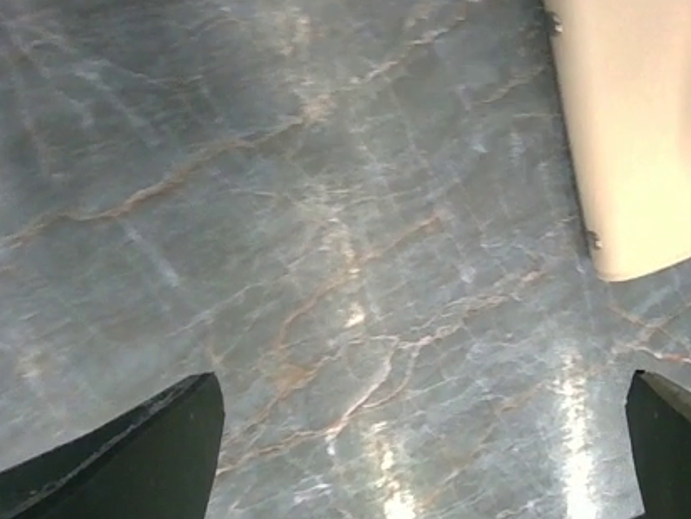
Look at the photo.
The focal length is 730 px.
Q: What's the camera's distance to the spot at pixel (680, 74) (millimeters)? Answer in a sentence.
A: The z-distance from the camera to the spot at pixel (680, 74) is 208 mm.
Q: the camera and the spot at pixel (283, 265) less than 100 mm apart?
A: No.
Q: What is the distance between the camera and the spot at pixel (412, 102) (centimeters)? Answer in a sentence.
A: The depth of the spot at pixel (412, 102) is 20.7 cm.
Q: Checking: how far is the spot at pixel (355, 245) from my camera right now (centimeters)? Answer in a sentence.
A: The depth of the spot at pixel (355, 245) is 21.8 cm.
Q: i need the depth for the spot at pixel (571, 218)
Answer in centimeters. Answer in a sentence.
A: The spot at pixel (571, 218) sits 24.0 cm from the camera.
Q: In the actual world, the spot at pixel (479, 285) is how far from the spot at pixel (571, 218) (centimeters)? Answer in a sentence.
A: The distance separating the spot at pixel (479, 285) and the spot at pixel (571, 218) is roughly 3.9 cm.
